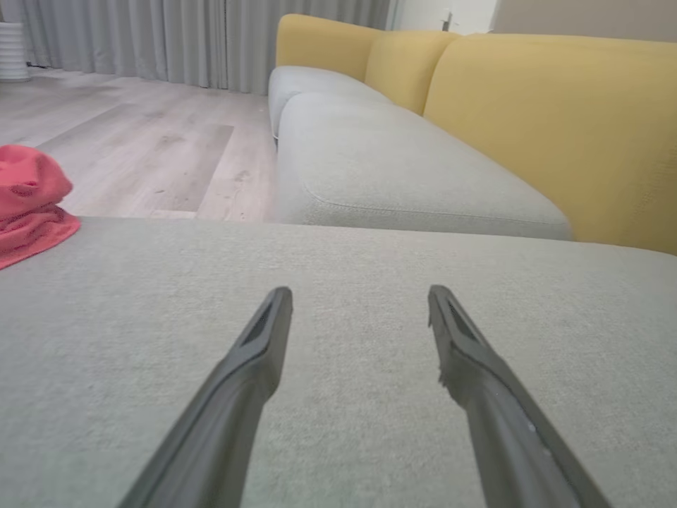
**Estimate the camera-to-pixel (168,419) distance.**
167 mm

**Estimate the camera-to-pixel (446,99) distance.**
1356 mm

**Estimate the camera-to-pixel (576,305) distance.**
294 mm

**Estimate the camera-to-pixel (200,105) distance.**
2575 mm

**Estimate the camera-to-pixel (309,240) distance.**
354 mm

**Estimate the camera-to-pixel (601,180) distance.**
660 mm

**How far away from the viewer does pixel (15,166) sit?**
286 mm

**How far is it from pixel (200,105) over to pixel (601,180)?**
2614 mm

